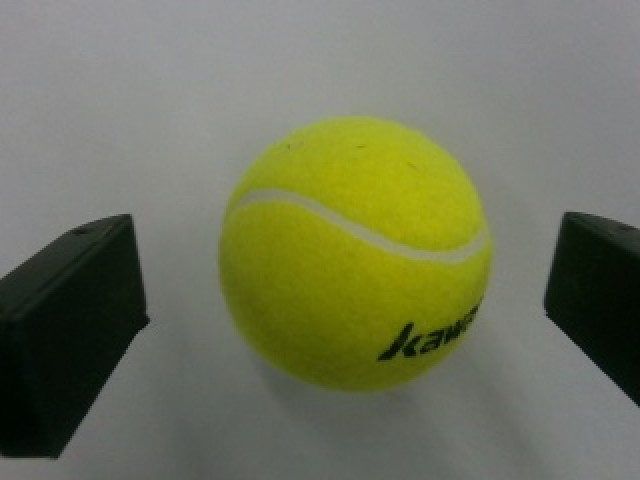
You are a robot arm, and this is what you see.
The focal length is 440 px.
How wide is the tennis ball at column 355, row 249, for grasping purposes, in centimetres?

5.9 centimetres

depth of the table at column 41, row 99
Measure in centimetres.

15.1 centimetres

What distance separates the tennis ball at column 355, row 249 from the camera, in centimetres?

8.1 centimetres

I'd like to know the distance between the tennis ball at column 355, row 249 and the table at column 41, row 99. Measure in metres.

0.134 metres

